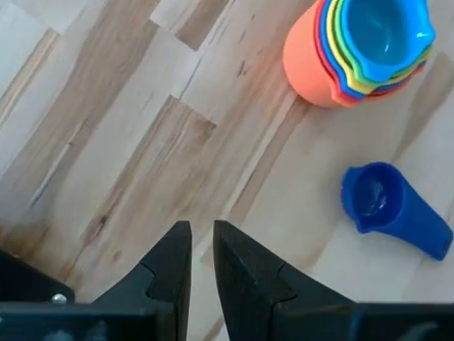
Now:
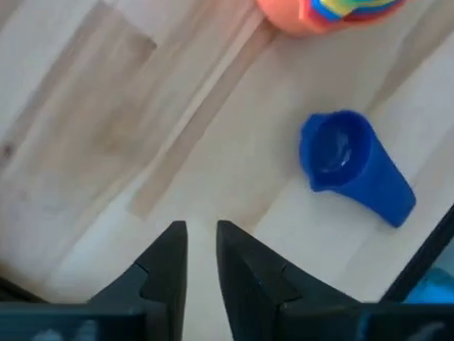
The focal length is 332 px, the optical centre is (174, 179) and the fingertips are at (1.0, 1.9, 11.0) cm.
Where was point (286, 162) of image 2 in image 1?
[332, 210]
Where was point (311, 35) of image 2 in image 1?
[339, 107]
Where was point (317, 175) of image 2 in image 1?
[362, 218]
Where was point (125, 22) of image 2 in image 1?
[190, 111]
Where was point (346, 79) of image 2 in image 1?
[371, 136]
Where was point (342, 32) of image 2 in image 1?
[363, 102]
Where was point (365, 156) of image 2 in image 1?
[400, 198]
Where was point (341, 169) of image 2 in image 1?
[382, 211]
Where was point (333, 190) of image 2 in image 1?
[377, 230]
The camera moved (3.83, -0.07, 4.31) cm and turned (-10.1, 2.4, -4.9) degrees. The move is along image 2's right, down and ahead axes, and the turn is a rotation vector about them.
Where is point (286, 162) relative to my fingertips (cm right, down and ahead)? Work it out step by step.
Same point in image 1: (332, 210)
Lens distortion: small
Without the rotation = (332, 210) rotated by (10.1, -2.4, 4.9) degrees = (314, 164)
Disparity in x = 314 - 286 = 28 px
Pixels from centre = 314 - 174 = 140 px
Depth = (focal length · move right - pixels from centre · move ahead) / disparity = (332 · 3.83 - 140 · 4.31) / 28 = (1271.56 - 603.4) / 28 = 668.16 / 28 = 23.9 cm
Right of the camera = (x - centre x) · depth / focal length = (286 - 174) · 23.9 / 332 = 8.1 cm
Down from the camera = (y - centre y) · depth / focal length = (162 - 179) · 23.9 / 332 = -1.2 cm
Offset = (right, down, depth) - fingertips = (8.1, -1.2, 23.9) - (1.0, 1.9, 11.0) = (7.1, -3.1, 12.9) cm
Would closing now pinch that exact spot? no
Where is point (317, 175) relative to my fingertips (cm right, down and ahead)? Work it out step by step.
Same point in image 1: (362, 218)
Lens distortion: small
Without the rotation = (362, 218) rotated by (10.1, -2.4, 4.9) degrees = (341, 174)
Disparity in x = 341 - 317 = 24 px
Pixels from centre = 341 - 174 = 167 px
Depth = (focal length · move right - pixels from centre · move ahead) / disparity = (332 · 3.83 - 167 · 4.31) / 24 = (1271.56 - 719.77) / 24 = 551.79 / 24 = 23.0 cm
Right of the camera = (x - centre x) · depth / focal length = (317 - 174) · 23.0 / 332 = 9.9 cm
Down from the camera = (y - centre y) · depth / focal length = (175 - 179) · 23.0 / 332 = -0.3 cm
Offset = (right, down, depth) - fingertips = (9.9, -0.3, 23.0) - (1.0, 1.9, 11.0) = (8.9, -2.2, 12.0) cm
Would closing now pinch that exact spot? no
